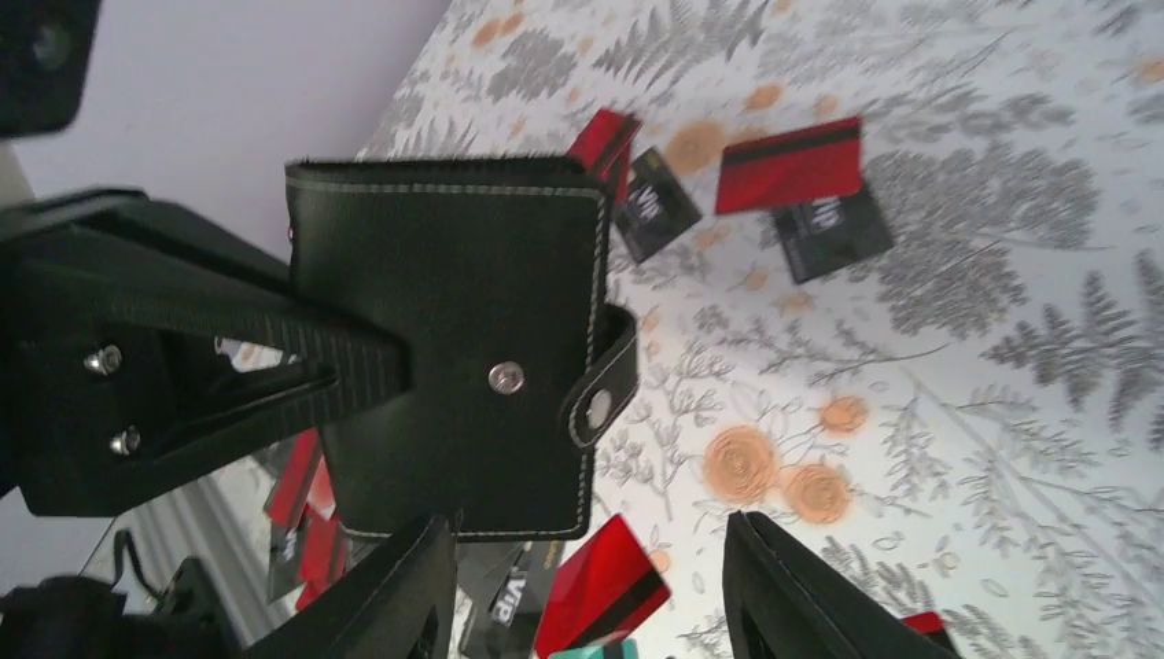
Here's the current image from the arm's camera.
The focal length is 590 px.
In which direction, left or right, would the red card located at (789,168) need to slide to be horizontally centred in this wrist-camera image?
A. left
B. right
A
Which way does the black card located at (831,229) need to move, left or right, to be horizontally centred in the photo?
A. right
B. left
B
